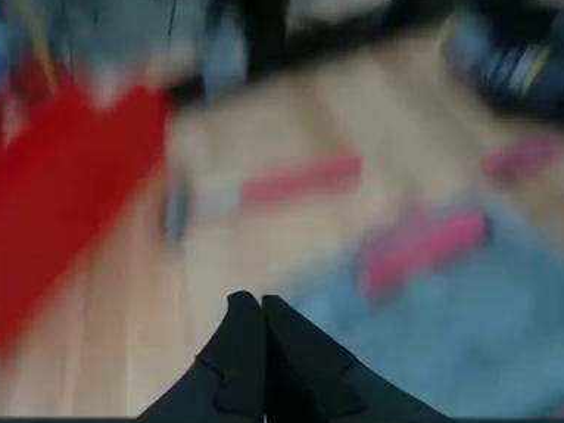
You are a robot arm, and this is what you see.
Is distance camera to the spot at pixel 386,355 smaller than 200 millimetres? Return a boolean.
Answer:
false
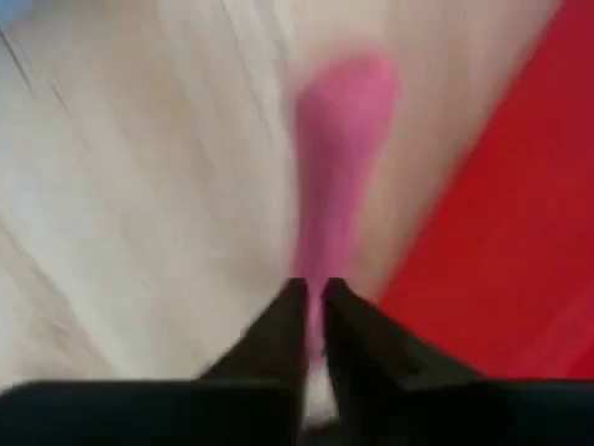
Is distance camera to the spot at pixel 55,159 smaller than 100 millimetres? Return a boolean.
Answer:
false
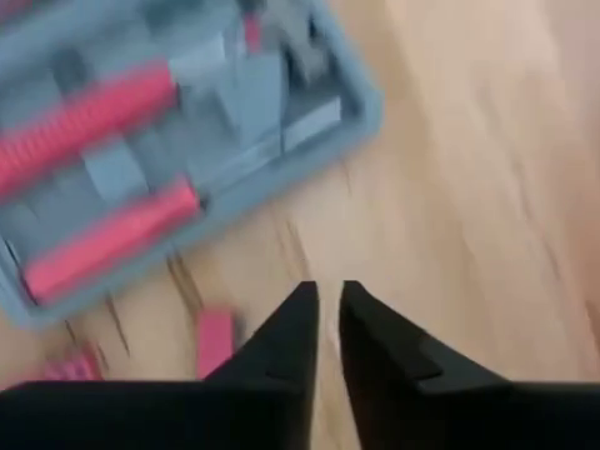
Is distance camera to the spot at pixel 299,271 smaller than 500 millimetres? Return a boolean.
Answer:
true
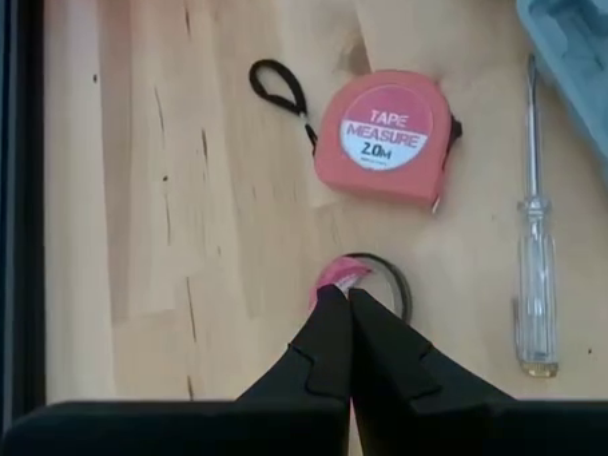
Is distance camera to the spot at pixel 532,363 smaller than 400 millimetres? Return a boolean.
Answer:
true
